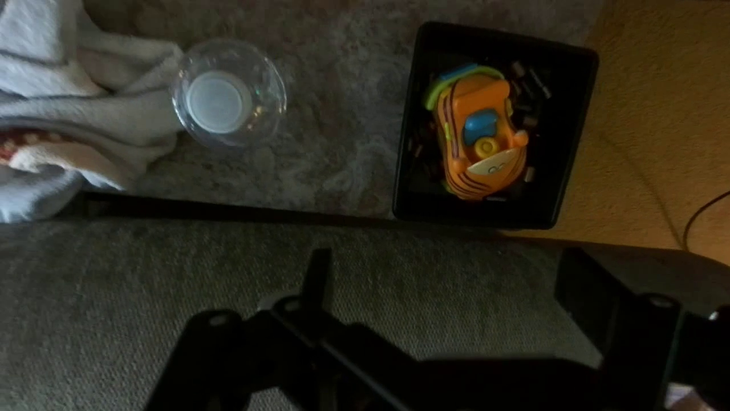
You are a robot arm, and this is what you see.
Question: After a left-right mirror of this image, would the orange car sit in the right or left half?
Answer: Left

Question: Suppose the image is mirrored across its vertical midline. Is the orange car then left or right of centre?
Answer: Left

